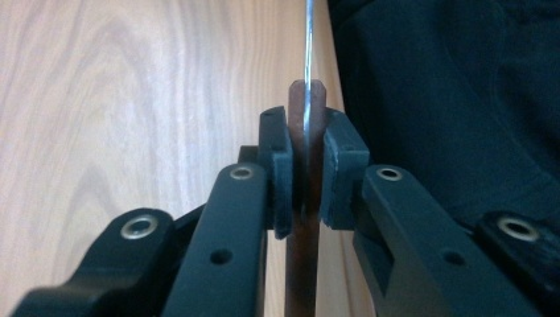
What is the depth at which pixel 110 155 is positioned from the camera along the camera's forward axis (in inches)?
6.32

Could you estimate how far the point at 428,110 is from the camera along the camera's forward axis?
0.153 meters

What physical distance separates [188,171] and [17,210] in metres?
0.094

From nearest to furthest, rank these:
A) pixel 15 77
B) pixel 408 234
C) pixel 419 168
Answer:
pixel 408 234 → pixel 419 168 → pixel 15 77

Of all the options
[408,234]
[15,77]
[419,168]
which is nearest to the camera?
[408,234]

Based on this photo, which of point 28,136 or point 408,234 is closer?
point 408,234

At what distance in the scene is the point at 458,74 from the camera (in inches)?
6.04

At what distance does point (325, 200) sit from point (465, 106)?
0.112m

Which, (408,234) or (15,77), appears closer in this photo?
(408,234)

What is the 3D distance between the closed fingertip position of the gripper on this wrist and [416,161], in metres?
0.083

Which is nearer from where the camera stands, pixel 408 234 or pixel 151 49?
pixel 408 234

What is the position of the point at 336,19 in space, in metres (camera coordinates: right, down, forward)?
(0.035, -0.088, 0.180)

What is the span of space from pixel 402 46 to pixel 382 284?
0.135m

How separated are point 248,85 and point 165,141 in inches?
2.28

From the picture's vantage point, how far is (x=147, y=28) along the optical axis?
0.181m

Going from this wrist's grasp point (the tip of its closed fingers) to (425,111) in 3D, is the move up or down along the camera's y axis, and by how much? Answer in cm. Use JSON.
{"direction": "up", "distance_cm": 2.1}

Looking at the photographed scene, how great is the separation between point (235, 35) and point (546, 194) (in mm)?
186

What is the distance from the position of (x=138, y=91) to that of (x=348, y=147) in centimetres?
14.0

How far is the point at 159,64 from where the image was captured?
0.571ft

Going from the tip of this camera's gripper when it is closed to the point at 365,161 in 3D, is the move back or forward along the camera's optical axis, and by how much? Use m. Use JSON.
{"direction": "back", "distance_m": 0.025}

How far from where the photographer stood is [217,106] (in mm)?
166

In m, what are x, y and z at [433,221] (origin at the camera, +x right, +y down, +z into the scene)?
(0.034, 0.014, 0.062)

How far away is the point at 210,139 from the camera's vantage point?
161 millimetres

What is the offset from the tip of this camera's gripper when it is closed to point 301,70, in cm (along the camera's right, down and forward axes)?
(0.8, -4.8, 6.3)

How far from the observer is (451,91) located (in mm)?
153

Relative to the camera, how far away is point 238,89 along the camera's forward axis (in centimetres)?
16.9

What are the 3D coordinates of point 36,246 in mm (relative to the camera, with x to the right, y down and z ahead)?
(-128, 46, 149)
